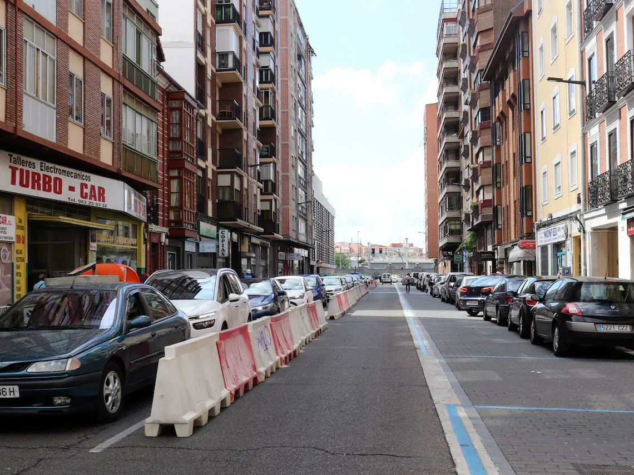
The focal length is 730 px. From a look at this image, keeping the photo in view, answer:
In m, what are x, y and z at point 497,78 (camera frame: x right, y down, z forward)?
(11.74, -10.39, 47.81)

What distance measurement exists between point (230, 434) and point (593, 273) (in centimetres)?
2365

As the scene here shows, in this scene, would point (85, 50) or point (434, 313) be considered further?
point (434, 313)

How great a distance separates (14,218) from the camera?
1755 cm

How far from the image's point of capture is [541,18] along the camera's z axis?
1404 inches

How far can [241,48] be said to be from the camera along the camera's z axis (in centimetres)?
4453

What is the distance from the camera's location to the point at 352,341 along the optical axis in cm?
1610

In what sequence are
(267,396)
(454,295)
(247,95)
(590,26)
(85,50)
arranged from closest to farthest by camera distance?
(267,396) < (85,50) < (590,26) < (454,295) < (247,95)

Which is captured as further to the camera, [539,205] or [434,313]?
[539,205]

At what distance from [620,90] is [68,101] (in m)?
16.9

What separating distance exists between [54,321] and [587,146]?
2456 centimetres

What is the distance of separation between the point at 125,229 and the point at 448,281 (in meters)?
20.5

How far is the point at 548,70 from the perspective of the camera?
34.4 metres

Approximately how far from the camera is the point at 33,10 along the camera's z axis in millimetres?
17814

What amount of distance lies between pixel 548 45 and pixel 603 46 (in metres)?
8.94

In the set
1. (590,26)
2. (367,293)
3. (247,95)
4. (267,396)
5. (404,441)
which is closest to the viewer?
(404,441)

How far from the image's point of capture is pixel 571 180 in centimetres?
3050

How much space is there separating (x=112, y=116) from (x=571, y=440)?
1959cm

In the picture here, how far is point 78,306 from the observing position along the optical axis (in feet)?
26.8

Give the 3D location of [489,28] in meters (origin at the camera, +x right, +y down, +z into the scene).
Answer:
(12.65, -15.42, 54.00)

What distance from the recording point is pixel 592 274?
2764 cm

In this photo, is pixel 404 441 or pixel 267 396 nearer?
pixel 404 441

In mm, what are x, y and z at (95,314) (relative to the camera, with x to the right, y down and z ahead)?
(-2452, 852, 8003)
